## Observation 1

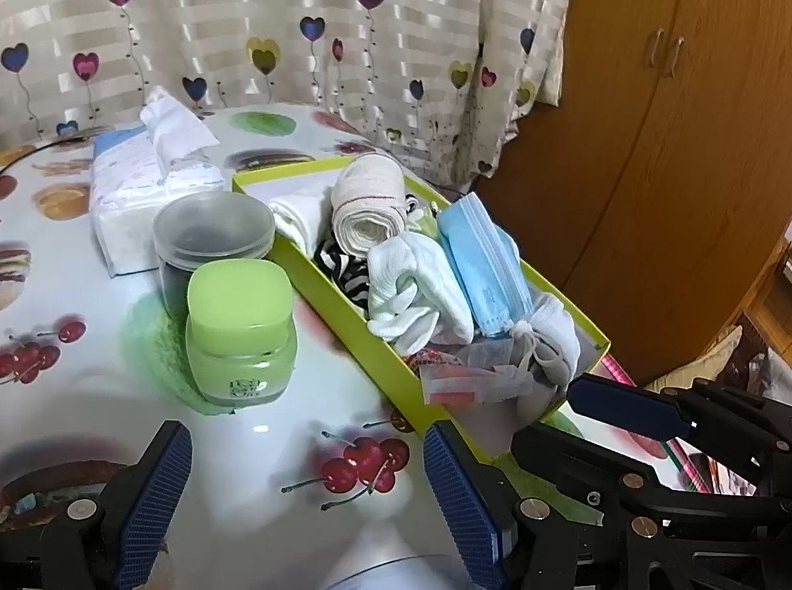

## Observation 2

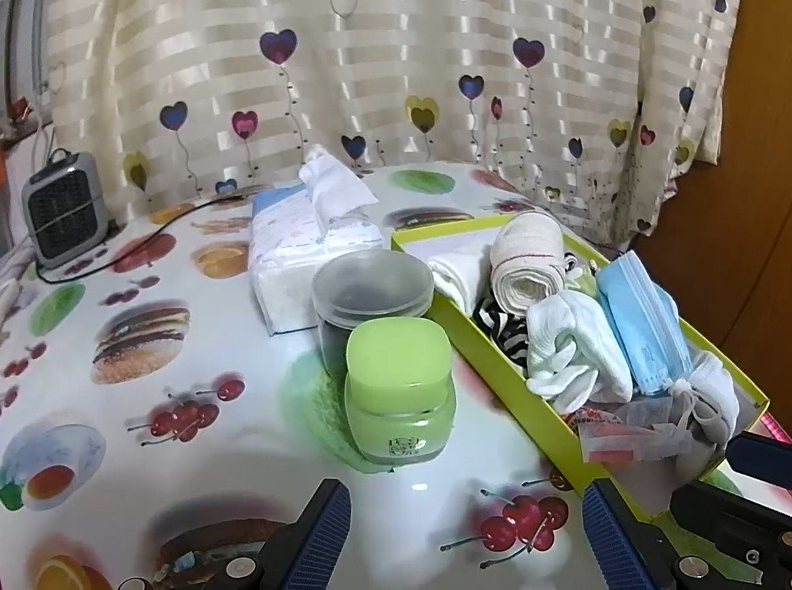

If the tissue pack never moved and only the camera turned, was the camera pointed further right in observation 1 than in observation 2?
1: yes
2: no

1: yes

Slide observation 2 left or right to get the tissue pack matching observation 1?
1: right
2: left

2: left

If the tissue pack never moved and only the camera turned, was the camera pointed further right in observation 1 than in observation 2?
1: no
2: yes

2: yes

